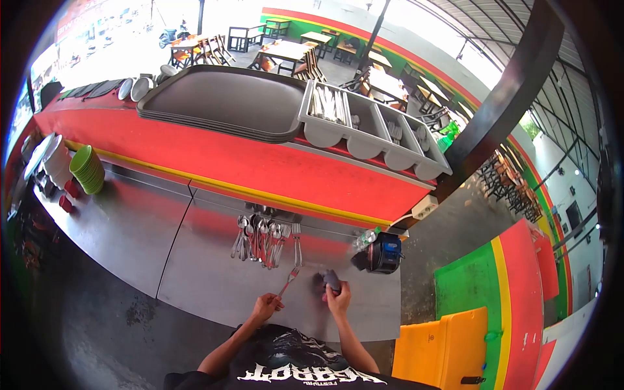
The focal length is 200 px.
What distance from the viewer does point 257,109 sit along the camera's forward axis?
50.7cm

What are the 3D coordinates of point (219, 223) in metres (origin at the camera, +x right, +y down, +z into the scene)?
(-0.385, 0.117, 0.777)

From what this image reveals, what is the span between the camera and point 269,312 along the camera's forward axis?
0.52m

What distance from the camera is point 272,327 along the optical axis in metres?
0.51

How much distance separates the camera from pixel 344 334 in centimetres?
49.3

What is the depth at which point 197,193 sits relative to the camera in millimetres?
777

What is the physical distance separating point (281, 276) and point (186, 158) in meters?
0.58

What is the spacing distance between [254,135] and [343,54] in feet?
24.47

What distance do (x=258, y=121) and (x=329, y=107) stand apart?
0.647ft

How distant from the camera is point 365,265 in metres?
0.82

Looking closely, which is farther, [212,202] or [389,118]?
[212,202]

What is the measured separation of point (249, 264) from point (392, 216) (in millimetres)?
608

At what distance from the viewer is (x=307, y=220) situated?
851 millimetres

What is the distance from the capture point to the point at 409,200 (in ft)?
2.30

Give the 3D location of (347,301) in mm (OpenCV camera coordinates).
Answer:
(122, 349, 583)

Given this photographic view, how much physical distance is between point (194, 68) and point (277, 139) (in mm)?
567

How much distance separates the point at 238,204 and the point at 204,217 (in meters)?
0.17

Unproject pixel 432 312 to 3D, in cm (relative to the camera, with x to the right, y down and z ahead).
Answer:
(129.8, 124.4, 155.0)

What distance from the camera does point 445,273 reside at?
5.322 feet
